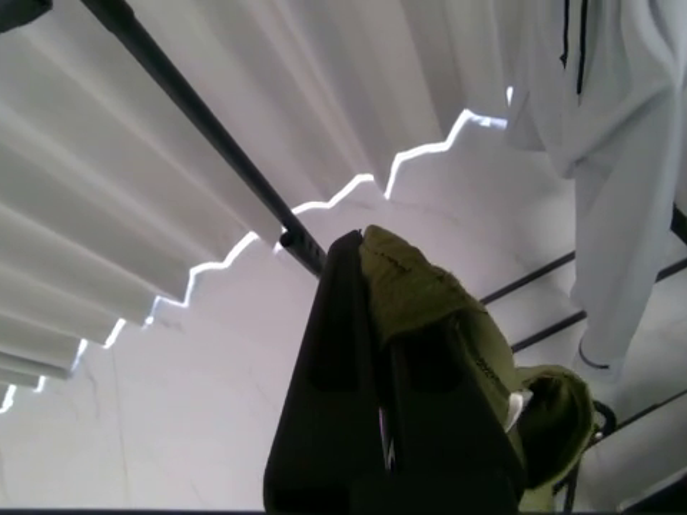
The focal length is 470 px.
Input: Say which is more distant from the camera: pixel x=564, y=238 or pixel x=644, y=478. Answer in a sentence.
Output: My answer is pixel x=564, y=238.
Input: Say which is more distant from the camera: pixel x=630, y=384 or pixel x=553, y=66. Answer in a sentence.
Output: My answer is pixel x=630, y=384.
Input: What distance separates pixel x=444, y=43 from the camera? Tell me briefly.
Output: About 1.22 meters.
Input: Tell me the distance from the viewpoint to pixel x=497, y=266. Answer in a sentence.
Output: It's about 1.27 meters away.
Input: What's the distance to pixel x=173, y=195 from the camera position? Tell me briefly.
Output: Roughly 1.29 meters from the viewpoint.
